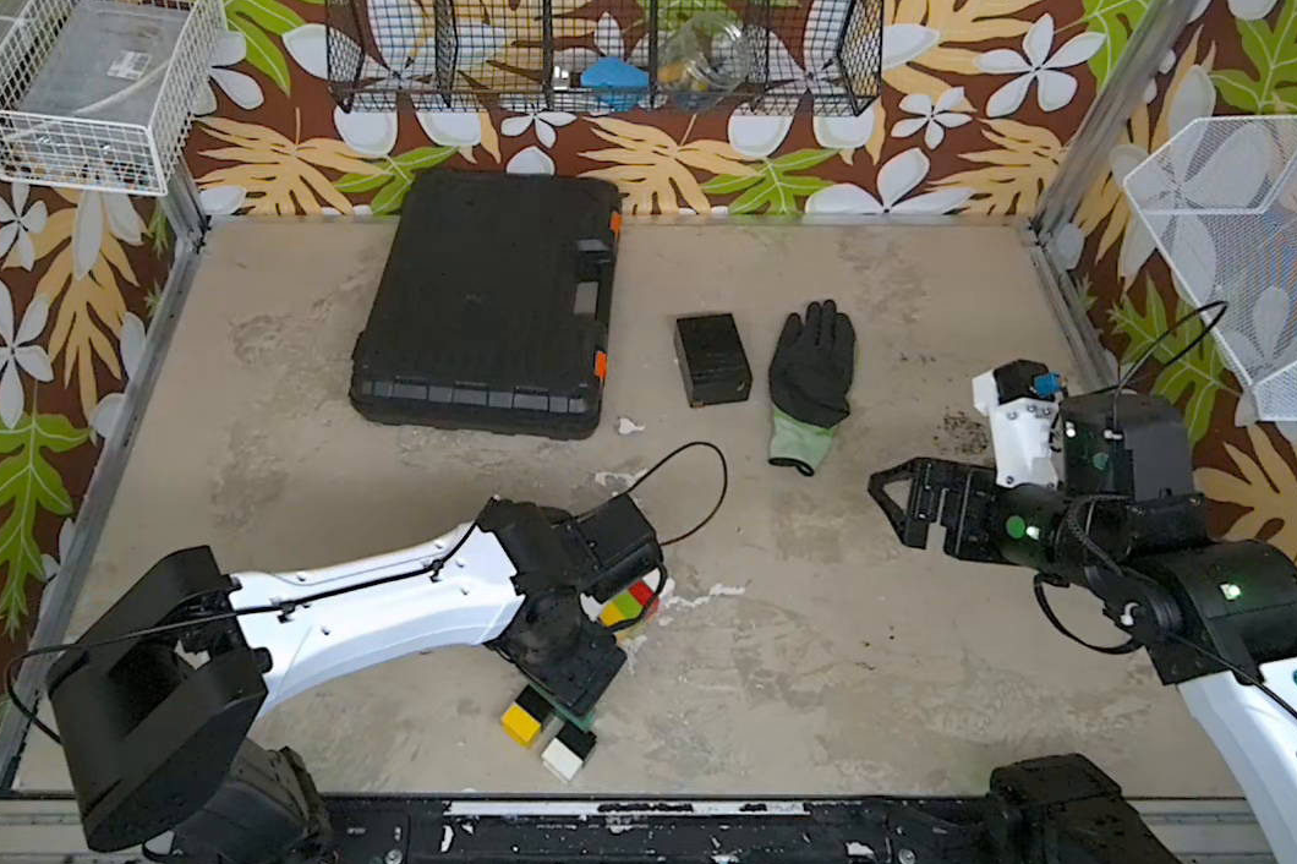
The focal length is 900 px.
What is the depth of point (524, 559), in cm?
58.8
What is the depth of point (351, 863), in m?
0.751
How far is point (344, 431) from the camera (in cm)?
102.3
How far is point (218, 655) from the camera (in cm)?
46.8
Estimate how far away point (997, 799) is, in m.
0.680
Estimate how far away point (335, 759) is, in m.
0.810
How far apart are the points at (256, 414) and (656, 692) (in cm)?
54.2
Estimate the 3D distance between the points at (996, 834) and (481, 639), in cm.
43.6
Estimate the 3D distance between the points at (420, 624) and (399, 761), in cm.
38.0
